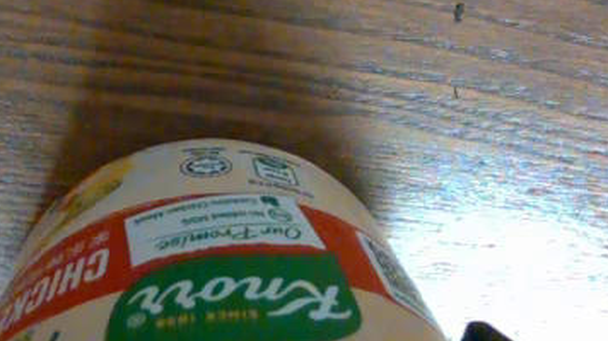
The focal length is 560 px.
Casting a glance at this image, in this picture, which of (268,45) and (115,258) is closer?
(115,258)

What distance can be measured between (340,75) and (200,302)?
49 mm

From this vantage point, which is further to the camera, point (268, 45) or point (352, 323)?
point (268, 45)

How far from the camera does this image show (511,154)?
0.352ft

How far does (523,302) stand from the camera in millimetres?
123

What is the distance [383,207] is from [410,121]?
0.02 meters

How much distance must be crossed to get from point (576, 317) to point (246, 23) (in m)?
0.10

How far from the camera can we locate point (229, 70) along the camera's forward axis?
0.09 meters

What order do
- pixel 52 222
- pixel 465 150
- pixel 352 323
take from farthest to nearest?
pixel 465 150 > pixel 52 222 > pixel 352 323

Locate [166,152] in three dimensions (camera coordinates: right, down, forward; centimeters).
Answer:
(-2.2, -0.3, 8.8)

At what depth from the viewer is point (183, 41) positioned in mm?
87

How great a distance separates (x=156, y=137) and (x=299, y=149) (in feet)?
0.08

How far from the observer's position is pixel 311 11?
89 millimetres

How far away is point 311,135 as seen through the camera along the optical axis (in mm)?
98

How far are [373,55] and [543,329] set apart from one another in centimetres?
7.7

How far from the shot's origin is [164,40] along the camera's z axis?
8.6cm

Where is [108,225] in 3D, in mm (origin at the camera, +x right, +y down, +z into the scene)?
(-26, 7, 73)

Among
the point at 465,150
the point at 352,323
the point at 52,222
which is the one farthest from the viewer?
the point at 465,150

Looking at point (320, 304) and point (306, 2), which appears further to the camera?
point (306, 2)

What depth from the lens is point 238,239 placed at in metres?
0.07

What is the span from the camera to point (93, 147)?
0.298 ft

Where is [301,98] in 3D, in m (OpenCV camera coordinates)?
(-0.001, -0.012, 0.094)
